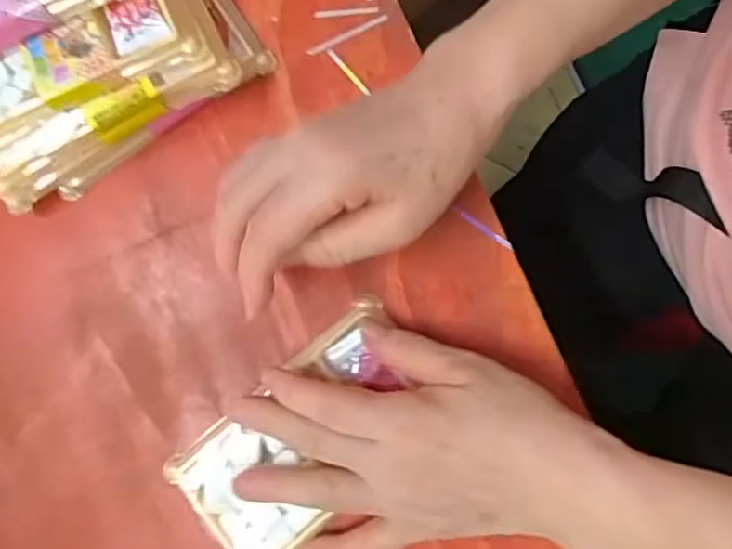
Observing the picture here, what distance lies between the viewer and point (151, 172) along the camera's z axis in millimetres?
370

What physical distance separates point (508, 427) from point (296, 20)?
0.839 feet

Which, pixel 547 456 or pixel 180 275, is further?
pixel 180 275

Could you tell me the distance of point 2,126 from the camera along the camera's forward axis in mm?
331

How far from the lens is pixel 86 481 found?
1.217 ft

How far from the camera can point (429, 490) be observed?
301mm

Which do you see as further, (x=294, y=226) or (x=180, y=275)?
(x=180, y=275)

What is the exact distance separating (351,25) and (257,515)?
273 millimetres

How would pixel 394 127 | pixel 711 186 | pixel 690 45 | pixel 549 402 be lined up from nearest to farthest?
pixel 394 127, pixel 549 402, pixel 711 186, pixel 690 45

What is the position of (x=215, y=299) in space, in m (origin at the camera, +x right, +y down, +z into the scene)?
(-0.080, 0.012, 0.366)

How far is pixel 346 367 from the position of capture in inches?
13.67

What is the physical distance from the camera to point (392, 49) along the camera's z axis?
0.359 m

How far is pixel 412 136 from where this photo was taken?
0.265 meters

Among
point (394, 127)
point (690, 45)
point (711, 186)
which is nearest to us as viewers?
point (394, 127)

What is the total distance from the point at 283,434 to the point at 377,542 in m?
0.070

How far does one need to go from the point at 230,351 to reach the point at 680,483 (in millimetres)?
233

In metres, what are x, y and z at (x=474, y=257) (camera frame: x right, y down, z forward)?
(0.062, -0.010, 0.353)

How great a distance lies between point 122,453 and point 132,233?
0.117 m

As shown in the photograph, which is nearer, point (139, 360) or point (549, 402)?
point (549, 402)

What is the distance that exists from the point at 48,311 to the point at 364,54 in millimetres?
228

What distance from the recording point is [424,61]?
0.288m

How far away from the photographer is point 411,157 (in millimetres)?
264

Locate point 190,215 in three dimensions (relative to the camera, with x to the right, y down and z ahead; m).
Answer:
(-0.096, -0.035, 0.368)
